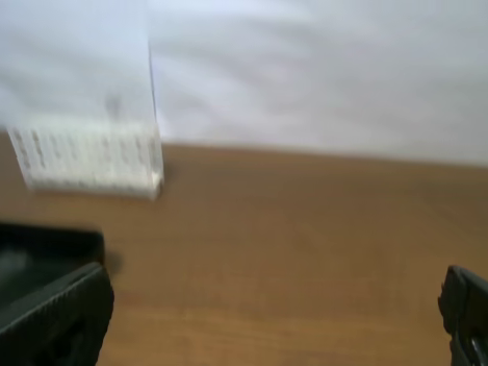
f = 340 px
Question: Please say whether the white perforated rack seen at [79, 156] lies to the right of the robot's hand.
Answer: no

Question: How far in front of the end effector tip, along its axis, is the white perforated rack seen at [79, 156]? Use inches.
Answer: About 13.2 inches along the axis.

